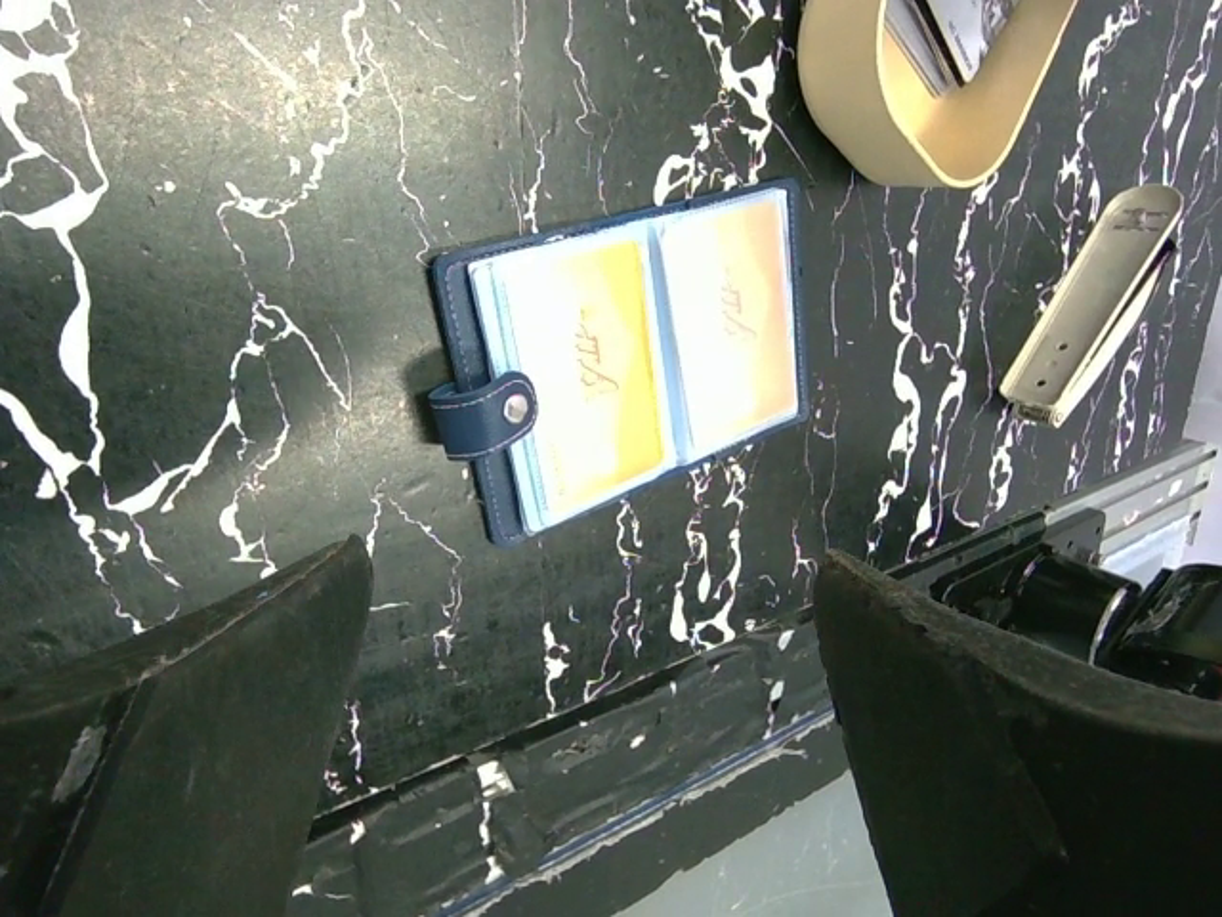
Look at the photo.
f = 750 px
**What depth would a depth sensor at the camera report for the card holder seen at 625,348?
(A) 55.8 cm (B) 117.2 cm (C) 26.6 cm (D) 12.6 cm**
(C)

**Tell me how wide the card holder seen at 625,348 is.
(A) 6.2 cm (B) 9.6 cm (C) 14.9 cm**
(B)

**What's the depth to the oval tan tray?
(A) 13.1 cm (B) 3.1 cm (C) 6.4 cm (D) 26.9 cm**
(D)

